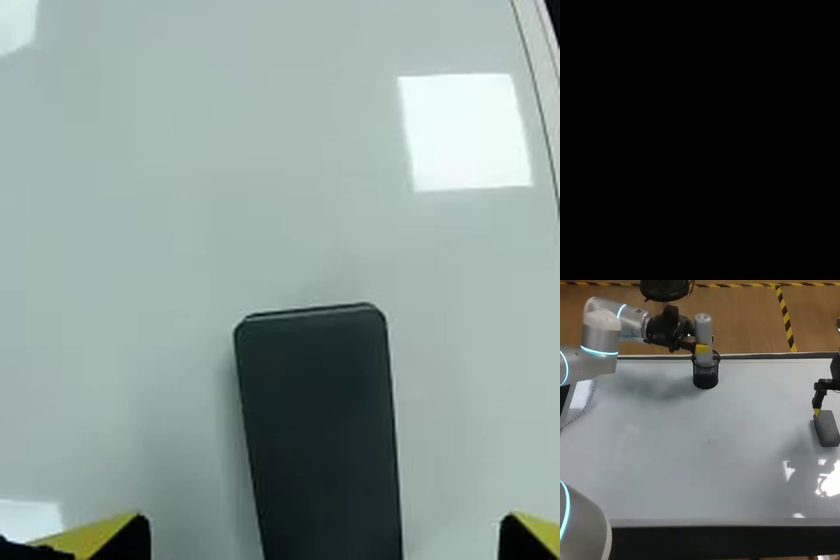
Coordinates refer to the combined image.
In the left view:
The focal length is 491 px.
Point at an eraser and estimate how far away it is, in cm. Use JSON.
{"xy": [321, 463], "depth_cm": 14.9}
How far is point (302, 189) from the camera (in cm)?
18.0
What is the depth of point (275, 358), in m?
0.147
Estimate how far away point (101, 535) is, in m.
0.089
